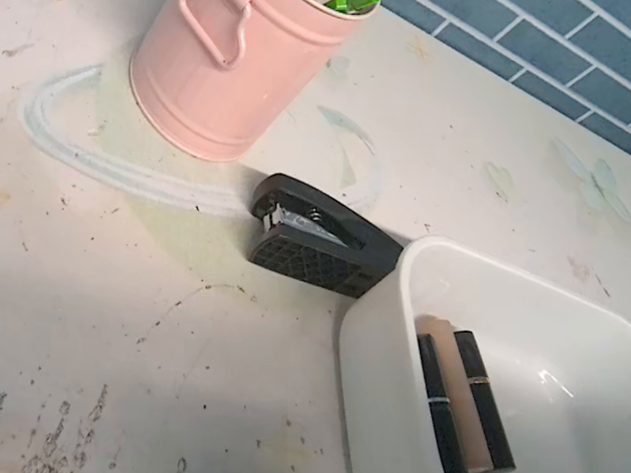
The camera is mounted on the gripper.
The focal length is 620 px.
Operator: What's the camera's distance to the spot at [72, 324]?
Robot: 262 millimeters
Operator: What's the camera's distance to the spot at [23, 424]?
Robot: 230 millimeters
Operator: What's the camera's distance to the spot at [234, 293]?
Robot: 331 millimeters
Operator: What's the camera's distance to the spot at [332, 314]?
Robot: 373 millimeters
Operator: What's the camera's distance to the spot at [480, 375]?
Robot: 381 millimeters
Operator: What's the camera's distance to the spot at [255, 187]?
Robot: 369 millimeters
